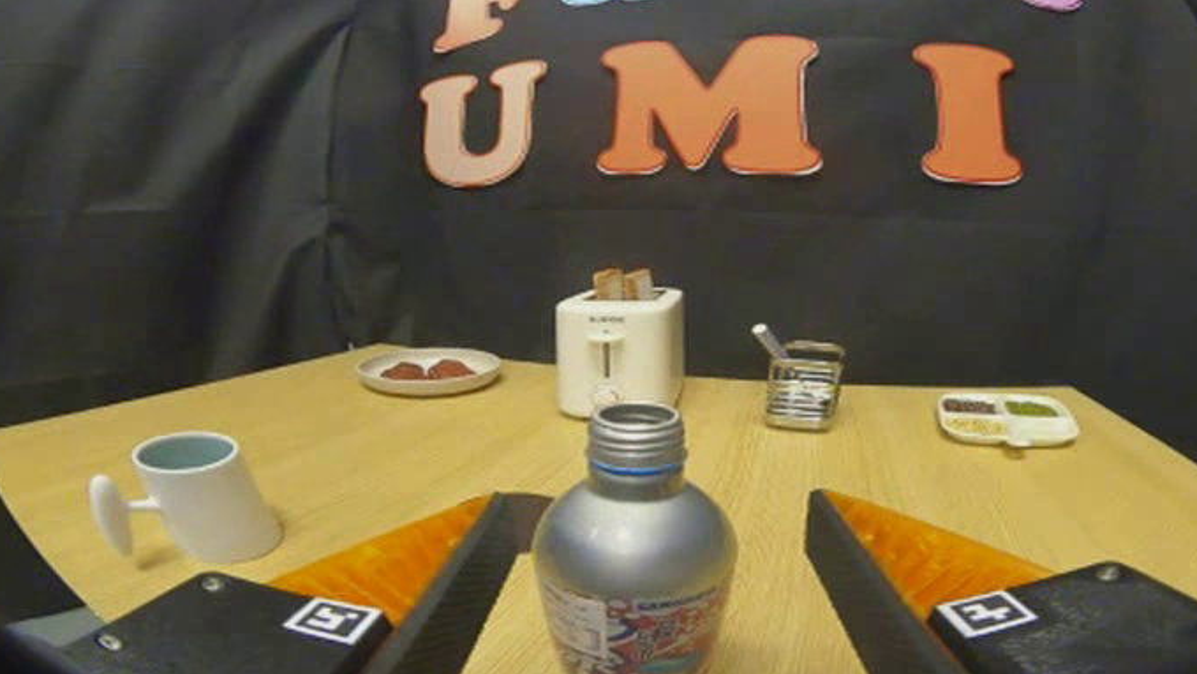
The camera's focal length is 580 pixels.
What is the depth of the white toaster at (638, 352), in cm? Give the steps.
Real span ~ 15.1 cm
Opposite edges: (558, 354), (683, 351)
Span in the image = sqrt((683 - 558)**2 + (354 - 351)**2) = 125 px
Depth = focal length * real span / span in the image = 580 * 15.1 / 125 = 70.1 cm
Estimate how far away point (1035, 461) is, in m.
0.458
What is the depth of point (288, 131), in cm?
103.6
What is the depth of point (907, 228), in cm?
85.3
